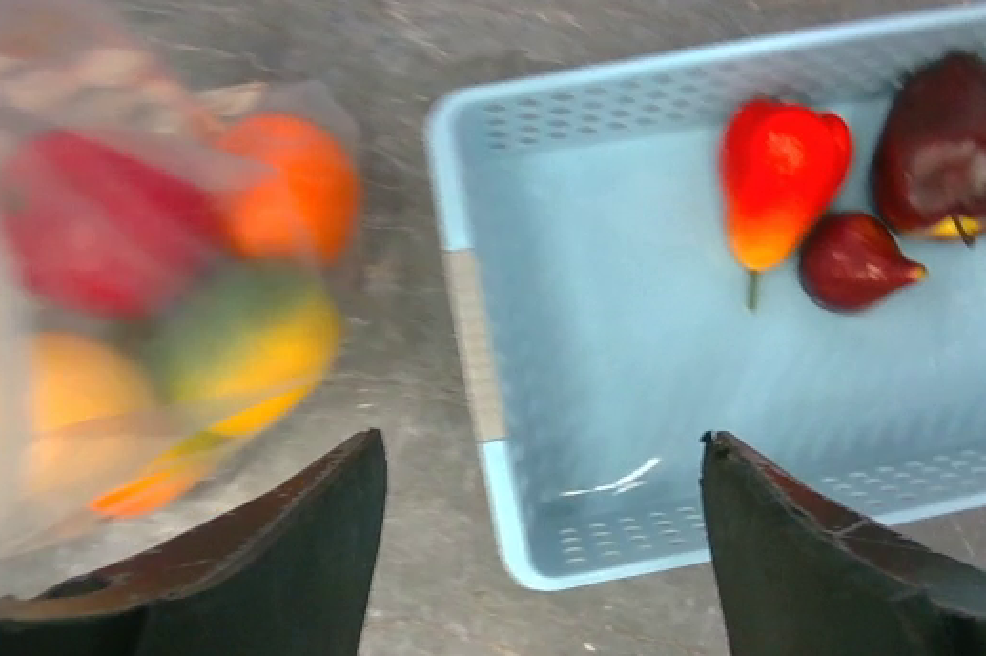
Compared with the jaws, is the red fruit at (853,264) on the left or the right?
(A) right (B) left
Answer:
(A) right
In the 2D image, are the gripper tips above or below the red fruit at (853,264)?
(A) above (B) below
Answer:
(B) below
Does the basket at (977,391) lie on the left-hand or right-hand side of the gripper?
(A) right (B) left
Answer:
(A) right
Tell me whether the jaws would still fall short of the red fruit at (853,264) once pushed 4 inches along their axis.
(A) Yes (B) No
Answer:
(A) Yes
